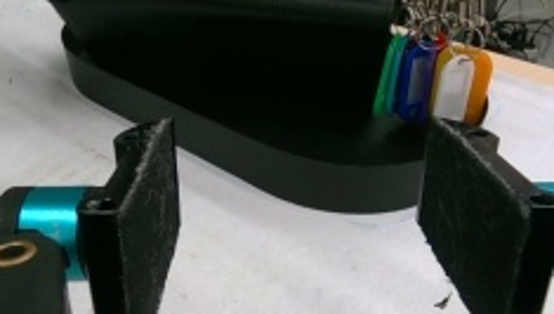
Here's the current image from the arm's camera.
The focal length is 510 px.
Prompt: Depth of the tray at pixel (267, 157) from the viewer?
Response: 25.0 cm

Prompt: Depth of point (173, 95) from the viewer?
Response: 33.4 cm

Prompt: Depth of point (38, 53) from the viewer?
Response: 39.3 cm

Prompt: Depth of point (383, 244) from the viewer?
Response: 23.7 cm

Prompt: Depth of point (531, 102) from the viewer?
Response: 34.4 cm

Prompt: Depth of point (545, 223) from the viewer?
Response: 7.5 cm

